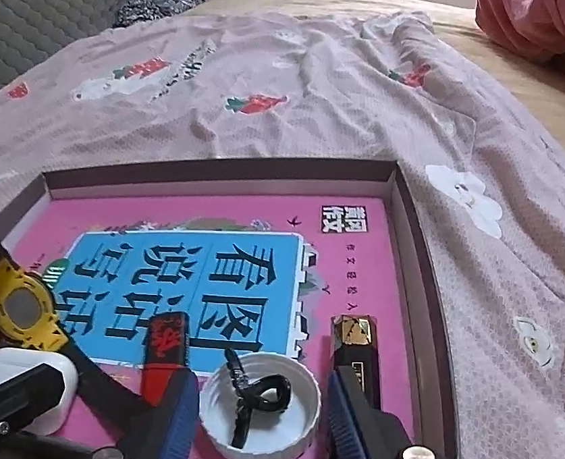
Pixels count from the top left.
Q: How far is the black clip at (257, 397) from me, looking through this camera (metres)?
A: 0.157
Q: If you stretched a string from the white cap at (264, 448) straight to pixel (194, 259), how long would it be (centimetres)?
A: 14.1
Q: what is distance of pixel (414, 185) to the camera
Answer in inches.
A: 12.4
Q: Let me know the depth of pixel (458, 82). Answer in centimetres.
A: 46.3
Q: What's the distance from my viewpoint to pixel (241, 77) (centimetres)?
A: 55.3
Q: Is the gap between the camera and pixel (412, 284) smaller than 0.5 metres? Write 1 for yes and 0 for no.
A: 1
